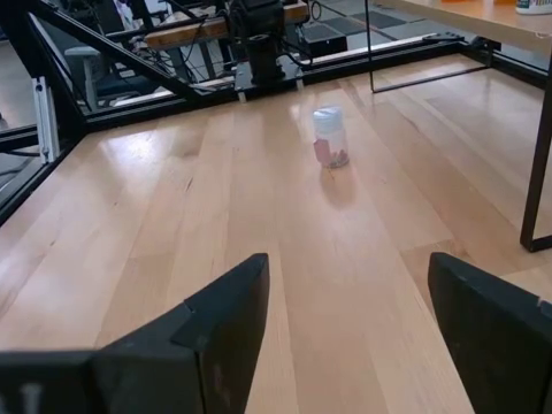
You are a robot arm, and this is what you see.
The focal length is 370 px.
> What three-part shift, in the hand's frame, reaches the black shelf leg located at <550, 127>?
I'd say 124 mm to the right, 23 mm up and 123 mm forward.
